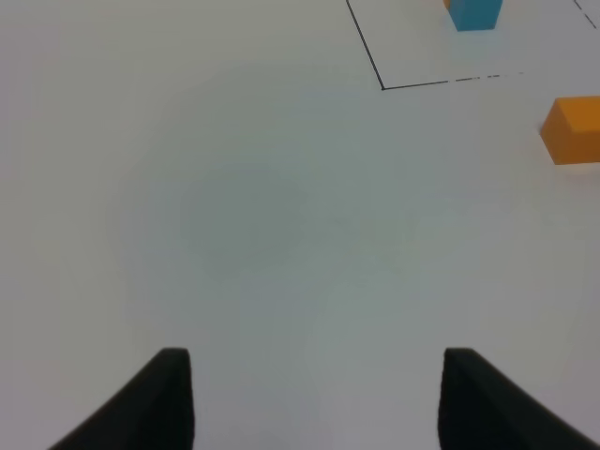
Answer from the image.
1. Find the real distance, not the image one, between the surface at (535,85) and the larger matte orange cube at (574,129).
8.5 centimeters.
2. Find the real distance, not the image one, between the surface at (457,89) and the surface at (190,16).
24.2 centimeters.
3. Find the real distance, not the image one, between the surface at (246,385) and the surface at (82,325).
9.5 centimeters.
4. Find the real distance, not the image one, between the surface at (565,160) and the surface at (31,238).
34.3 centimeters.
